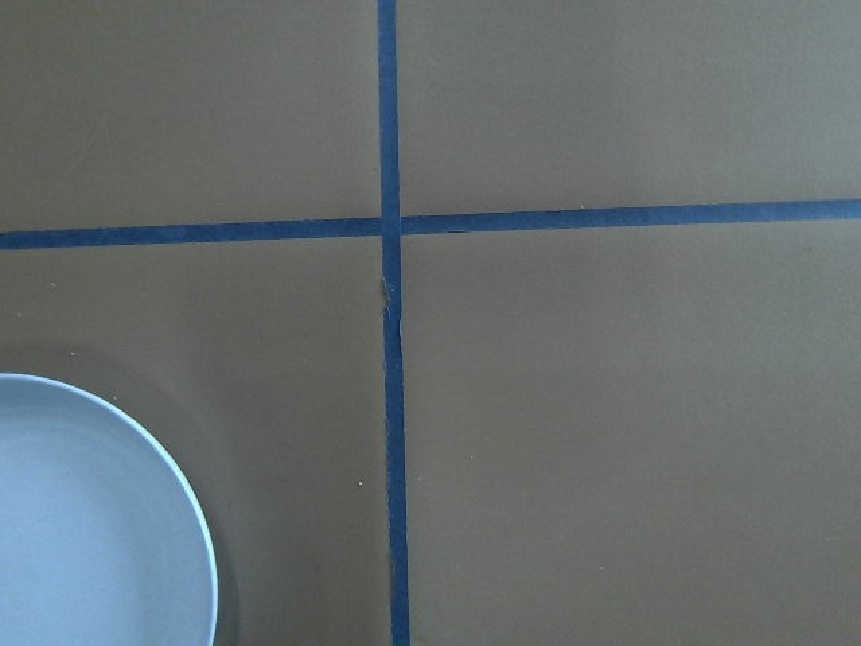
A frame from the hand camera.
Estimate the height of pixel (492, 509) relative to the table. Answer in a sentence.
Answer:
Its height is 0 cm.
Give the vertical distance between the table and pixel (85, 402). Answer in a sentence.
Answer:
Its height is 2 cm.
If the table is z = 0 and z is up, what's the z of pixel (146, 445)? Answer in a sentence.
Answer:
Its height is 2 cm.
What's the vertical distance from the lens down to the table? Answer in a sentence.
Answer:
The camera is at 34 cm.
